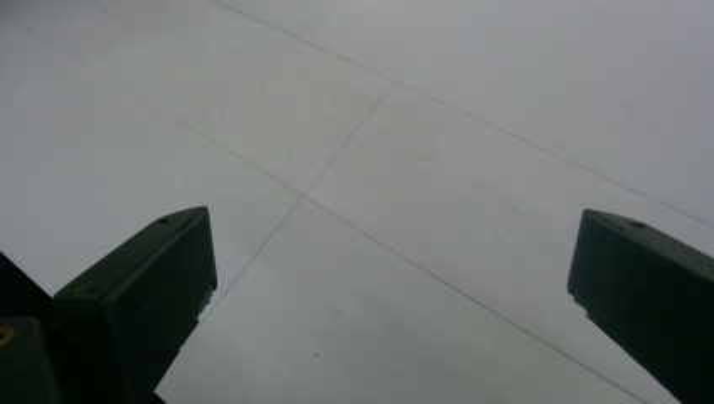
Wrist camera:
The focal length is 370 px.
<question>Can you tell how far the bare white table at (379, 169) is from the camera?</question>
<answer>It's about 0.198m away.</answer>
<question>Can you tell how far the point at (610, 300) is from the camera?</question>
<answer>It's about 0.082m away.</answer>
<question>Can you tell how far the point at (327, 256) is from the camera?</question>
<answer>It's about 0.179m away.</answer>
<question>Can you tell how far the point at (613, 174) is from the camera?</question>
<answer>It's about 0.188m away.</answer>
<question>Can you tell how far the point at (637, 192) is from the camera?</question>
<answer>It's about 0.183m away.</answer>
<question>Can you tell how far the point at (713, 211) is from the camera?</question>
<answer>It's about 0.177m away.</answer>
<question>Tell me the distance from the viewpoint to the point at (42, 127).</question>
<answer>It's about 0.222m away.</answer>
<question>How far away from the viewer does the point at (356, 27) sit?</question>
<answer>Approximately 0.245m.</answer>
